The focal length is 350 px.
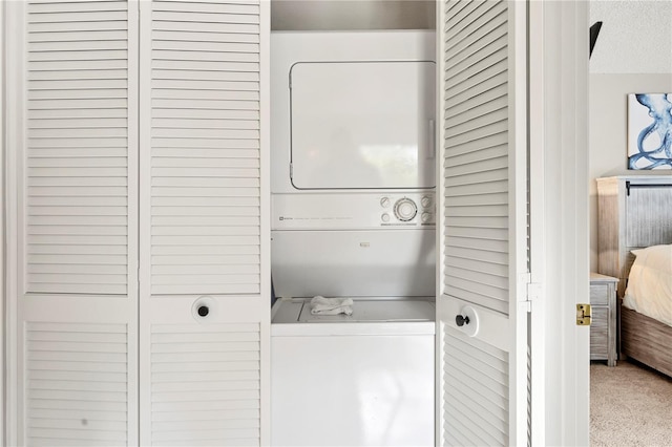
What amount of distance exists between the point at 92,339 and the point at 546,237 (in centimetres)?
168

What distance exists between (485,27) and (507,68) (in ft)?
0.66

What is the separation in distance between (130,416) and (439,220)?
1.40 m

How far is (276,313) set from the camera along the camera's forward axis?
1532mm

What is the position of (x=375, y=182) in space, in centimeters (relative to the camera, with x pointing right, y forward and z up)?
(18, 160, 19)

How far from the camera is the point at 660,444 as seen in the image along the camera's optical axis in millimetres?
1887

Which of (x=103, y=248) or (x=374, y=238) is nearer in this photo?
(x=103, y=248)

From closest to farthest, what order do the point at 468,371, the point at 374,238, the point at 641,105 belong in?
the point at 468,371 → the point at 374,238 → the point at 641,105

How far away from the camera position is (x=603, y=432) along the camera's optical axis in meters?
1.95

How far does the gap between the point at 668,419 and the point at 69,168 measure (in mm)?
3368

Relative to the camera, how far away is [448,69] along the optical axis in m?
1.34

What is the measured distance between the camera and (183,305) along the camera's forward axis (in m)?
1.33

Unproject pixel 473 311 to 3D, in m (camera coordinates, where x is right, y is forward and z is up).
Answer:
(0.47, 1.19, -0.30)

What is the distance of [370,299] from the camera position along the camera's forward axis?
1.75 metres

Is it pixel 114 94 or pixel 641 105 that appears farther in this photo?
pixel 641 105

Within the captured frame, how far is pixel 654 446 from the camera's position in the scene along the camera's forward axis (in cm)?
188

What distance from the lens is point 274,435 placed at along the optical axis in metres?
1.37

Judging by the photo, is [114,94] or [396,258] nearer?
[114,94]

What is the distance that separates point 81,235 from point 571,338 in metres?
1.77

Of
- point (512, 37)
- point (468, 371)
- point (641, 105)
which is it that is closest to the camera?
point (512, 37)

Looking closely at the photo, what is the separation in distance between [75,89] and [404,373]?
1695mm

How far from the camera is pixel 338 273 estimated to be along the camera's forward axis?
5.61ft

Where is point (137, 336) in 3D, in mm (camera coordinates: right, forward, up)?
(-759, 1324, -431)
